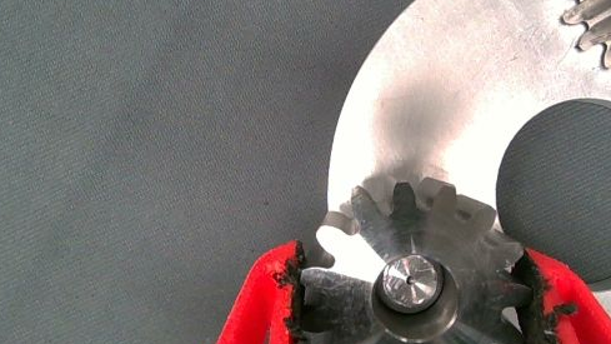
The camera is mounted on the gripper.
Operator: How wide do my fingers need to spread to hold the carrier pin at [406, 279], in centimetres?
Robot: 1.1 centimeters.
